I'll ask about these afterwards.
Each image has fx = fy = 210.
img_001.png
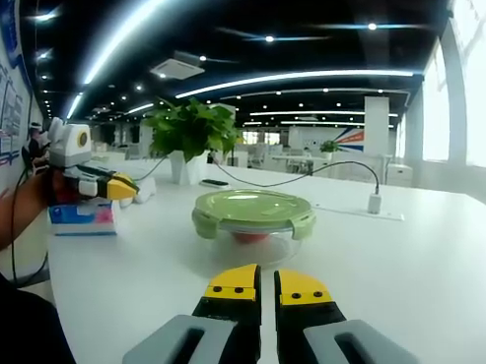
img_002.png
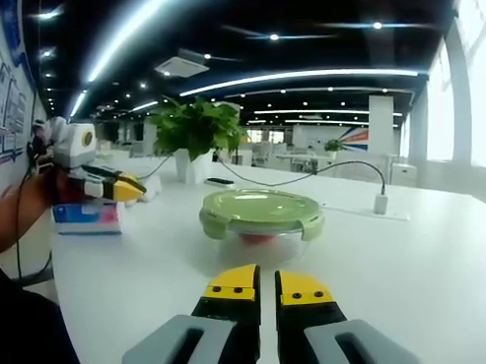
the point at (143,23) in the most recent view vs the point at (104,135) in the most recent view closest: point at (143,23) in the most recent view
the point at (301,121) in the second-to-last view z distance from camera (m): 5.060
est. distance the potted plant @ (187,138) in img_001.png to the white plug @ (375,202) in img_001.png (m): 0.593
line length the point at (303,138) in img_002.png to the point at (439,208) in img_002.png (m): 4.752
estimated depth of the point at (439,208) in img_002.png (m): 0.441
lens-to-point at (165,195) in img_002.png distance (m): 0.577
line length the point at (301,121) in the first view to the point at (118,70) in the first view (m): 4.892
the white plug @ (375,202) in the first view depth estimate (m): 0.444
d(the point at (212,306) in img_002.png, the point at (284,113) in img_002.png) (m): 5.320
